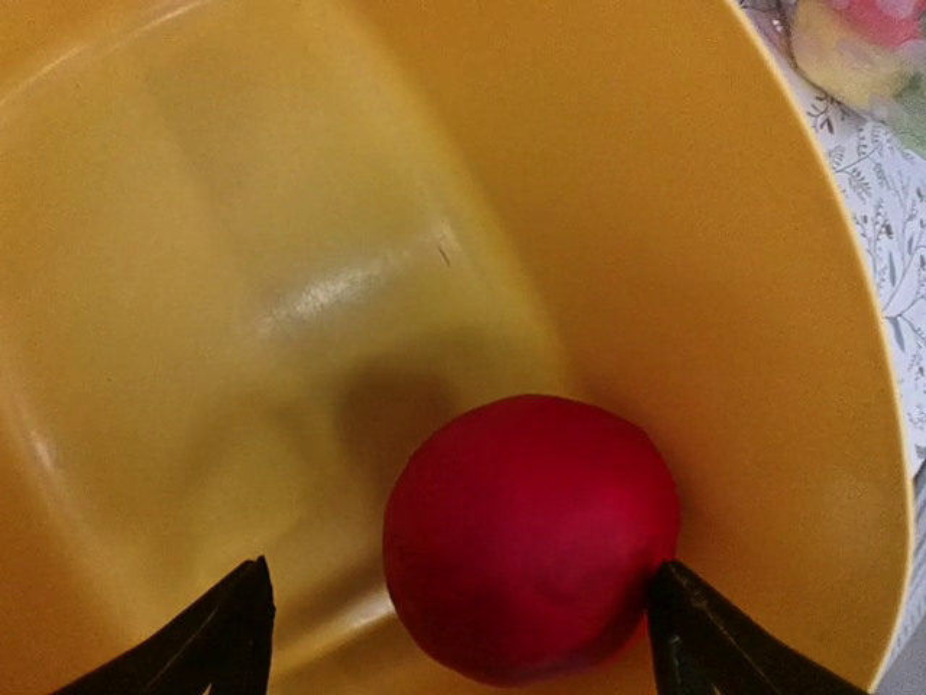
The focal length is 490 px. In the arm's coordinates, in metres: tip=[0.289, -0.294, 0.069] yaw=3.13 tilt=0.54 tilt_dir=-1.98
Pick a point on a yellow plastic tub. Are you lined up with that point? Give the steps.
Yellow plastic tub: pixel (310, 228)
Where the gripper would land: (460, 591)
Gap right in the image ≈ -0.035 m
Gap up in the image ≈ 0.093 m
Image right, in the arm's axes = (cos(yaw), sin(yaw)) = (cos(3.13), sin(3.13)) = (-1.000, 0.012)
Image up, in the arm's axes = (-sin(yaw), cos(yaw)) = (-0.012, -1.000)
Move = gap right × image right + gap up × image up = -0.035 × (-1.000, 0.012) + 0.093 × (-0.012, -1.000) = (0.034, -0.093) m
Goal = tip + move = (0.289, -0.294) + (0.034, -0.093) = (0.323, -0.387) m
Distance to move = √(0.034² + (-0.093)²) = 0.099 m
Lined up (within 0.02 m)? 0.099 ≥ 0.02, so no
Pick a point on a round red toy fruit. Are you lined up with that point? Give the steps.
Round red toy fruit: pixel (531, 517)
Where the gripper would land: (460, 591)
Gap right in the image ≈ 0.013 m
Gap up in the image ≈ 0.017 m
Image right, in the arm's axes = (cos(yaw), sin(yaw)) = (cos(3.13), sin(3.13)) = (-1.000, 0.012)
Image up, in the arm's axes = (-sin(yaw), cos(yaw)) = (-0.012, -1.000)
Move = gap right × image right + gap up × image up = 0.013 × (-1.000, 0.012) + 0.017 × (-0.012, -1.000) = (-0.013, -0.017) m
Goal = tip + move = (0.289, -0.294) + (-0.013, -0.017) = (0.276, -0.311) m
Distance to move = √((-0.013)² + (-0.017)²) = 0.021 m
Lined up (within 0.02 m)? 0.021 ≥ 0.02, so no
